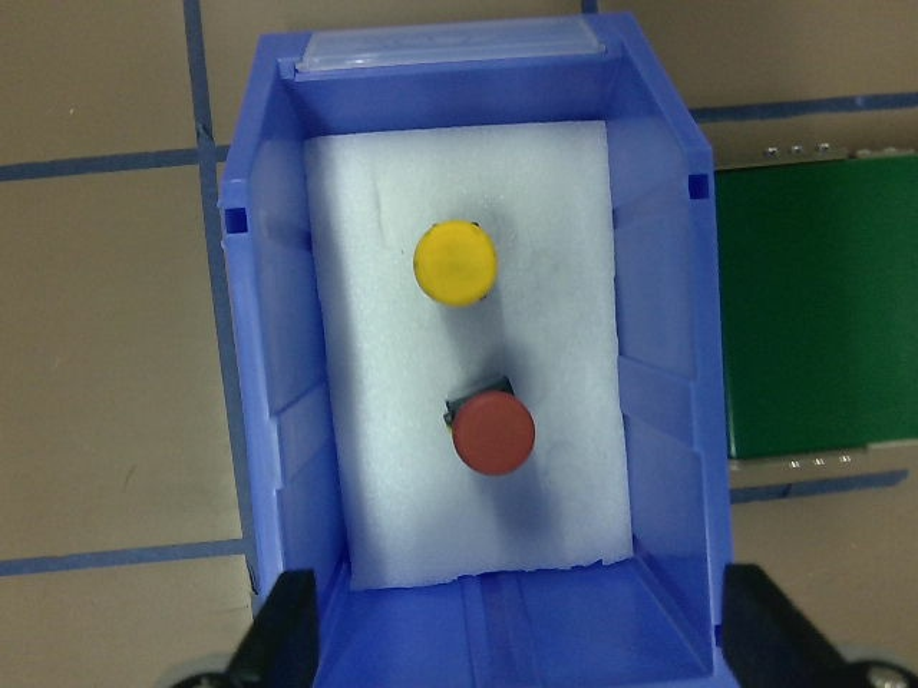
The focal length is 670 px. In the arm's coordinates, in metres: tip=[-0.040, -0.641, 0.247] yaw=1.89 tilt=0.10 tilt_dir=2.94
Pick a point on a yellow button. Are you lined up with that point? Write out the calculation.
Yellow button: at (453, 257)
Spot straight below the gripper: (476, 463)
Offset right in the picture ~ -0.008 m
Offset up in the picture ~ 0.095 m
Picture right, in the arm's axes = (cos(yaw), sin(yaw)) = (cos(1.89), sin(1.89)) = (-0.314, 0.949)
Picture up, in the arm's axes = (-sin(yaw), cos(yaw)) = (-0.949, -0.314)
Move = offset right * picture right + offset up * picture up = -0.008 * (-0.314, 0.949) + 0.095 * (-0.949, -0.314) = (-0.088, -0.037) m
Target = tip + move = (-0.040, -0.641) + (-0.088, -0.037) = (-0.128, -0.678) m
Distance to move = sqrt((-0.088)**2 + (-0.037)**2) = 0.095 m
Lined up (within 0.02 m)? 0.095 >= 0.02, so no
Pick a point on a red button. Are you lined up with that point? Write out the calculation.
Red button: at (492, 426)
Spot straight below the gripper: (476, 463)
Offset right in the picture ~ 0.008 m
Offset up in the picture ~ 0.017 m
Picture right, in the arm's axes = (cos(yaw), sin(yaw)) = (cos(1.89), sin(1.89)) = (-0.314, 0.949)
Picture up, in the arm's axes = (-sin(yaw), cos(yaw)) = (-0.949, -0.314)
Move = offset right * picture right + offset up * picture up = 0.008 * (-0.314, 0.949) + 0.017 * (-0.949, -0.314) = (-0.019, 0.002) m
Target = tip + move = (-0.040, -0.641) + (-0.019, 0.002) = (-0.059, -0.639) m
Distance to move = sqrt((-0.019)**2 + 0.002**2) = 0.019 m
Lined up (within 0.02 m)? 0.019 < 0.02, so yes
